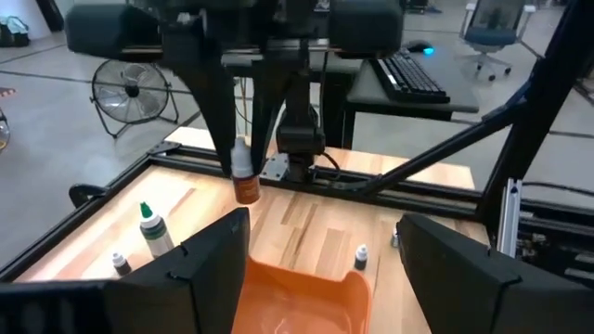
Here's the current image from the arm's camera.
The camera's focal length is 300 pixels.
**Question:** Does the surface at column 137, row 146 appear closer to the camera than the tray @ column 302, row 298 in this picture? True or false?
**Answer:** False.

**Question:** Let me know the depth of the surface at column 315, row 147. Answer in a sentence.
**Answer:** Along the camera's viewing axis, the surface at column 315, row 147 is 55.5 centimetres out.

**Question:** Need the farther of the surface at column 223, row 191 and the surface at column 514, row 16 from the camera. Answer in a sentence.
**Answer:** From the camera's viewpoint, the farther of the surface at column 223, row 191 and the surface at column 514, row 16 is the surface at column 514, row 16.

**Question:** Report the depth value at the surface at column 500, row 176. Answer in a sentence.
**Answer:** Relative to the camera, the surface at column 500, row 176 sits at a depth of 48.3 centimetres.

**Question:** From where this photo was taken, how far away is the surface at column 219, row 168? Answer in a sentence.
**Answer:** The camera's distance to the surface at column 219, row 168 comes out to 67.5 centimetres.

**Question:** how far away is the surface at column 330, row 182 from the camera in this shot
Answer in a sentence.
**Answer:** The surface at column 330, row 182 has a depth from the camera of 62.8 centimetres.

**Question:** Estimate, in the real 3D scene, the distance from the surface at column 223, row 191 to the surface at column 137, row 146. Answer in a sentence.
**Answer:** The real-world distance between the surface at column 223, row 191 and the surface at column 137, row 146 is approximately 212.1 centimetres.

